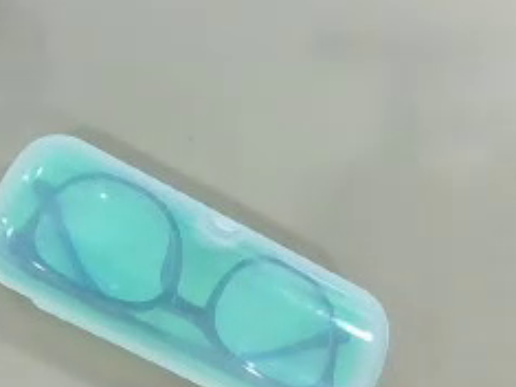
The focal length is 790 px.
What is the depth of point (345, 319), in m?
0.303
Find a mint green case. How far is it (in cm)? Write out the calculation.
Location: (119, 256)
Endpoints: (149, 359), (221, 216)
Size in the image = sqrt((221 - 149)^2 + (359 - 216)^2) = 160 px
True size: about 6.0 cm
Depth = focal length * true size / size in the image = 790 * 6.0 / 160 = 29.6 cm
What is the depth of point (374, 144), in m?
0.336
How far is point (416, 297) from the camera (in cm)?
33.5
